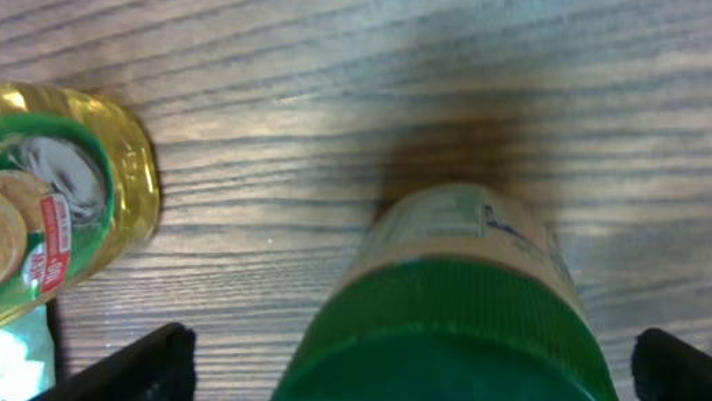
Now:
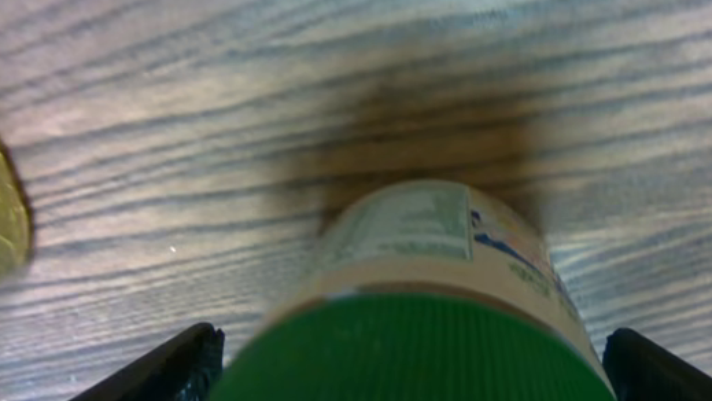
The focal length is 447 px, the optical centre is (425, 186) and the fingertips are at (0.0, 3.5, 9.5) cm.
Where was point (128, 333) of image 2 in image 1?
[220, 303]
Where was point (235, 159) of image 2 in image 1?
[334, 176]
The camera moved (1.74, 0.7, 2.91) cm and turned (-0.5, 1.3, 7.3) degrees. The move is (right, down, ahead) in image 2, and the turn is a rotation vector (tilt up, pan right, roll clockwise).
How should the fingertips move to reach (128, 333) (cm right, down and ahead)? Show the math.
Same point in image 1: (220, 303)
Lens distortion: small
With the camera's turn undone = (220, 303) rotated by (0.5, -1.3, -7.3) degrees = (225, 326)
Shift in x = 225 - 128 = 97 px
Pixels from centre = 225 - 425 = -200 px
Depth = (focal length · move right - pixels from centre · move ahead) / shift = (447 · 1.74 - (-200) · 2.91) / 97 = (777.78 - (-582)) / 97 = 1359.78 / 97 = 14.0 cm
Right of the camera = (x - centre x) · depth / focal length = (128 - 425) · 14.0 / 447 = -9.3 cm
Down from the camera = (y - centre y) · depth / focal length = (333 - 186) · 14.0 / 447 = 4.6 cm
Offset = (right, down, depth) - fingertips = (-9.3, 4.6, 14.0) - (0.0, 3.5, 9.5) = (-9.3, 1.1, 4.5) cm
Between the fingers? no
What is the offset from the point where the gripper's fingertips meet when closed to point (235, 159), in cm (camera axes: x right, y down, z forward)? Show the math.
Same point in image 1: (334, 176)
Lens distortion: small
With the camera's turn undone = (334, 176) rotated by (0.5, -1.3, -7.3) degrees = (323, 184)
Shift in x = 323 - 235 = 88 px
Pixels from centre = 323 - 425 = -102 px
Depth = (focal length · move right - pixels from centre · move ahead) / shift = (447 · 1.74 - (-102) · 2.91) / 88 = (777.78 - (-296.82)) / 88 = 1074.6 / 88 = 12.2 cm
Right of the camera = (x - centre x) · depth / focal length = (235 - 425) · 12.2 / 447 = -5.2 cm
Down from the camera = (y - centre y) · depth / focal length = (159 - 186) · 12.2 / 447 = -0.7 cm
Offset = (right, down, depth) - fingertips = (-5.2, -0.7, 12.2) - (0.0, 3.5, 9.5) = (-5.2, -4.2, 2.7) cm
Between the fingers? no
